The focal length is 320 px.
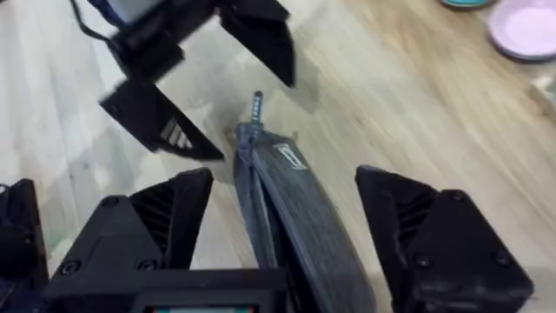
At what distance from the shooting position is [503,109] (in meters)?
0.318

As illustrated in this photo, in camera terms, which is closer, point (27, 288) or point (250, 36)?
point (250, 36)

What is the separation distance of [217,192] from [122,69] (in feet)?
0.568

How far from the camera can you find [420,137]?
1.091 ft

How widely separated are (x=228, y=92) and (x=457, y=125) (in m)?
0.273

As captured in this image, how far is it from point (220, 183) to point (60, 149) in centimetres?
27.4

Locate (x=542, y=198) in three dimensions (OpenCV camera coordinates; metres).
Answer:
(0.235, 0.042, 0.286)

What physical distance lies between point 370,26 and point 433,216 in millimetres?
322

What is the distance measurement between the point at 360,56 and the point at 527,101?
0.576 ft

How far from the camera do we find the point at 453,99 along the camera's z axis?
1.100 ft

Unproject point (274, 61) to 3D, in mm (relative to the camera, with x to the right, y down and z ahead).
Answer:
(-7, -87, 304)

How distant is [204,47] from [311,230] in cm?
32.4

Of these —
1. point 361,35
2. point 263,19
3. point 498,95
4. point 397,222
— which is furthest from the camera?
point 361,35

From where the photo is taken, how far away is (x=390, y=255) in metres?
0.124

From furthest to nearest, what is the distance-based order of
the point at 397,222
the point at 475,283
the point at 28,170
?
the point at 28,170 > the point at 397,222 > the point at 475,283

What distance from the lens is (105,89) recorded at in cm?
48.5

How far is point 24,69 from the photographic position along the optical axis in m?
0.555

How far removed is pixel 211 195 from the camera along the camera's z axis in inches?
14.93

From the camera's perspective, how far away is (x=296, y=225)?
244 millimetres

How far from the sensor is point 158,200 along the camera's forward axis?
0.150 m

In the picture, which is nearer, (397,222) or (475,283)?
(475,283)

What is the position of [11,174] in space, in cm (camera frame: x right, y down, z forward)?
(-41.1, 3.4, 48.3)
